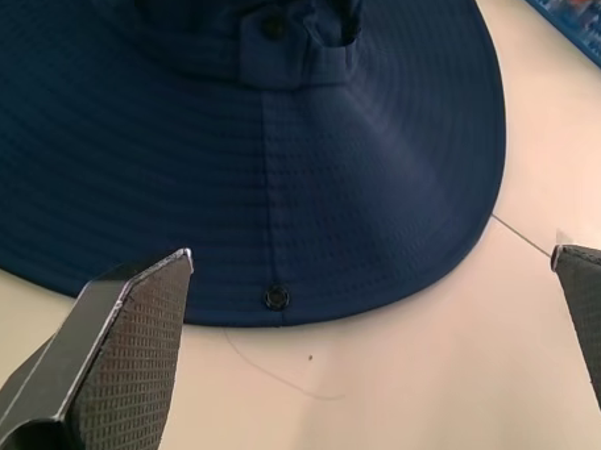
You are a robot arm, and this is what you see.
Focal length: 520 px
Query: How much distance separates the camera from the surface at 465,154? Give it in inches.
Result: 11.0
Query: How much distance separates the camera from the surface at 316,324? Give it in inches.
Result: 7.9
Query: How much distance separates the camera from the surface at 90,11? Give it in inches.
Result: 7.5
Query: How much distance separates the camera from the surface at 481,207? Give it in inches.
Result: 10.6
